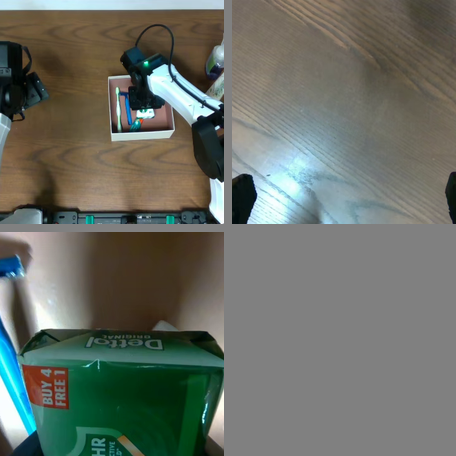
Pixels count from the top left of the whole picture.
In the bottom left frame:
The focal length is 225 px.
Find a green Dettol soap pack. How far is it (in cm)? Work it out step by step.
Location: (123, 412)
Edges: (31, 404), (218, 404)
Apparent size = 218 - 31 = 187 px
True size ~ 5.0 cm
Distance = focal length * true size / apparent size = 225 * 5.0 / 187 = 6.0 cm
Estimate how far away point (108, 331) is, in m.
0.073
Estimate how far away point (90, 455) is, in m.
0.064
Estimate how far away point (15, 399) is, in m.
0.108
